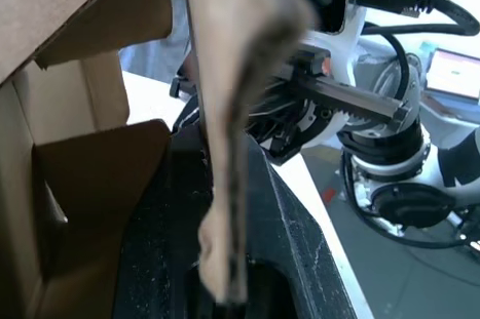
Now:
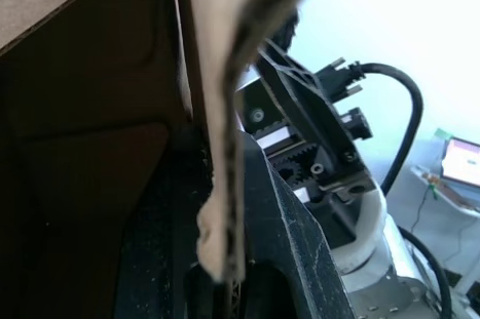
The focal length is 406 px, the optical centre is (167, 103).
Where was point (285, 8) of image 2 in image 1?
on the gripper
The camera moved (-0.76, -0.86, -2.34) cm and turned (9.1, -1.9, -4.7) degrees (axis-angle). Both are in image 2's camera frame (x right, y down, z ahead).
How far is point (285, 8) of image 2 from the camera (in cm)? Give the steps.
Same point in image 1: it moves with the camera, so can't triangulate
Depth by eye ≈ 5.2 cm
